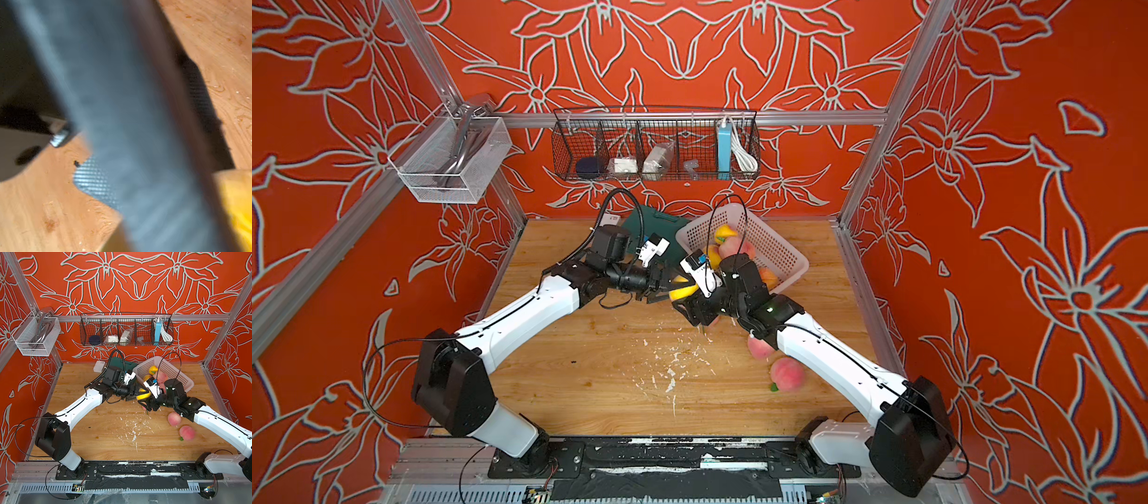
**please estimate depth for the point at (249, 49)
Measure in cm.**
The point at (249, 49) sits about 44.2 centimeters away.

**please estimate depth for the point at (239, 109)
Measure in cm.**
The point at (239, 109) sits about 39.2 centimeters away.

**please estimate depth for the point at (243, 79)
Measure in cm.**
The point at (243, 79) sits about 41.7 centimeters away.

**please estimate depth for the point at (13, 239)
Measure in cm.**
The point at (13, 239) sits about 43.2 centimeters away.

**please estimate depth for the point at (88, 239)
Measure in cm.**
The point at (88, 239) sits about 38.4 centimeters away.

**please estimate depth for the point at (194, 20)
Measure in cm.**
The point at (194, 20) sits about 53.2 centimeters away.

